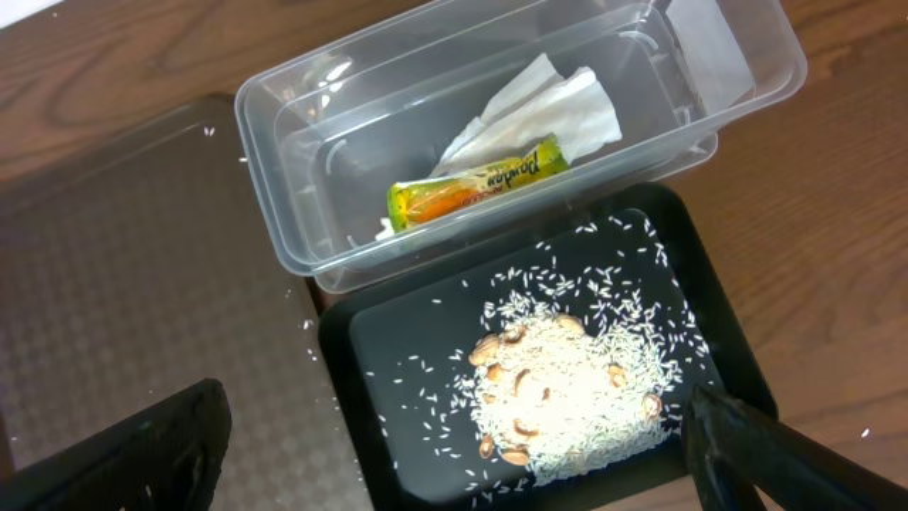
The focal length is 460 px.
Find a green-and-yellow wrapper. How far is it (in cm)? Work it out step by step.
Location: (483, 182)
Opposite edges: (389, 210), (561, 153)
Size in pixels = √((561 - 389)² + (210 - 153)²) = 181 px
Physical size ≈ 13.2 cm
Distance = focal length · physical size / size in pixels = 460 · 13.2 / 181 = 33.5 cm
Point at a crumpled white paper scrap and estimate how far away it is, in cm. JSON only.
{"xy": [546, 105], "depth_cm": 33.9}
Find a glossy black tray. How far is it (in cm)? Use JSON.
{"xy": [385, 356], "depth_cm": 35.3}
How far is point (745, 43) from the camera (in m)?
0.27
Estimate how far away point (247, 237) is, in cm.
37.9
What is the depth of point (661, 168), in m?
0.35
